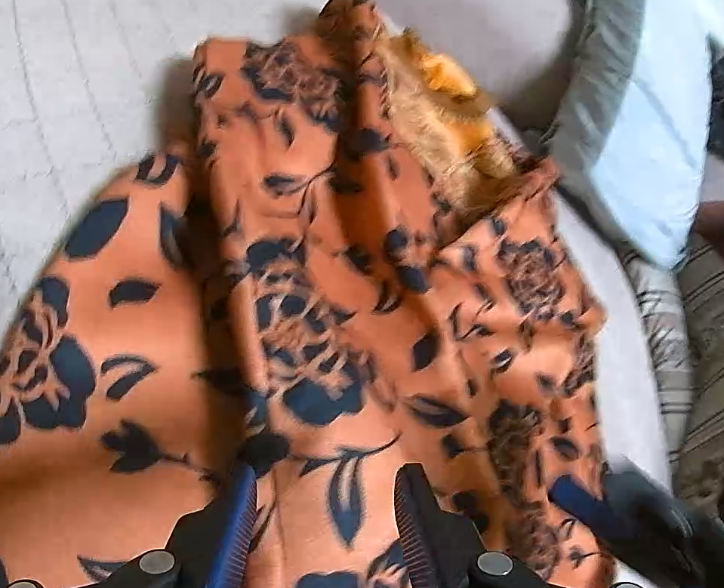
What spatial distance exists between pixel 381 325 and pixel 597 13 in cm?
63.8

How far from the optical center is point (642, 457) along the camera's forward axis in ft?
1.57

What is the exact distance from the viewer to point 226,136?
19.6cm

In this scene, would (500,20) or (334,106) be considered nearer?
(334,106)

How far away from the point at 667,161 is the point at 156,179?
2.323 feet

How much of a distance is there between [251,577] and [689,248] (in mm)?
961

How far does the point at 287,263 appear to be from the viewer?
0.648ft

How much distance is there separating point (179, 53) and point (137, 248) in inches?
6.26

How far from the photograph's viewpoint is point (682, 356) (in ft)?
2.10

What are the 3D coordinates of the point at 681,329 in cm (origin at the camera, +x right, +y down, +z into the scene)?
(55.0, 3.6, 66.4)

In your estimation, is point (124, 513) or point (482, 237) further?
point (482, 237)

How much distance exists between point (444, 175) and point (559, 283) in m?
0.14

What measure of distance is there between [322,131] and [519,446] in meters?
0.23

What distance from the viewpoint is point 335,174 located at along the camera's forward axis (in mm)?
261

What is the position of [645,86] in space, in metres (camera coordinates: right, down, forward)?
(0.396, -0.307, 0.520)

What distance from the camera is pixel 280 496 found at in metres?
0.14

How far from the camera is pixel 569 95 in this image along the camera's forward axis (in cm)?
56.2

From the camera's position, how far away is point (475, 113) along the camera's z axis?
43.3cm

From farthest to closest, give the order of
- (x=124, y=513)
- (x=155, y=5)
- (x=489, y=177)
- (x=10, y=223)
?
1. (x=489, y=177)
2. (x=155, y=5)
3. (x=10, y=223)
4. (x=124, y=513)

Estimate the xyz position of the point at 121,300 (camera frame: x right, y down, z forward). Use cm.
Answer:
(-8.8, 0.0, 15.5)

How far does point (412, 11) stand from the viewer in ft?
1.77

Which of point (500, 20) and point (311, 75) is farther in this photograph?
point (500, 20)

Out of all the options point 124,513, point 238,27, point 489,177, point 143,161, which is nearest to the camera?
point 124,513
